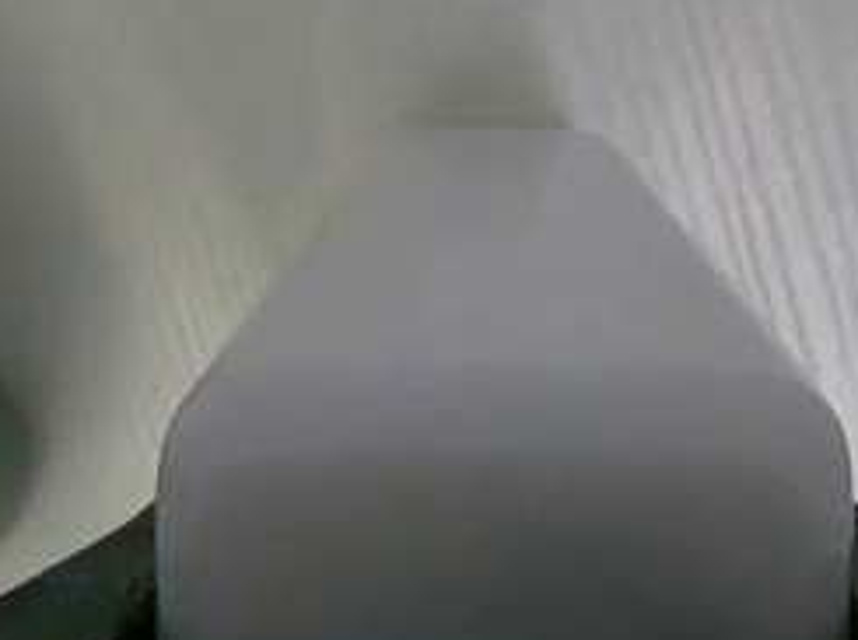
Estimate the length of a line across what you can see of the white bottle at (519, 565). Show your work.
True size: about 4.3 cm
Endpoints: (162, 576), (844, 556)
Apparent size = sqrt((844 - 162)^2 + (576 - 556)^2) = 682 px
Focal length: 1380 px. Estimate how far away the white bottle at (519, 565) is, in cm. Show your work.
Depth = focal length * true size / apparent size = 1380 * 4.3 / 682 = 8.7 cm
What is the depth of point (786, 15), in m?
0.264
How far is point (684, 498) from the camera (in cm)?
8.5
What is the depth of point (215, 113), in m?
0.261
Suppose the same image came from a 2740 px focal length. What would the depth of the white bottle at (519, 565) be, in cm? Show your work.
Depth = focal length * true size / apparent size = 2740 * 4.3 / 682 = 17.3 cm
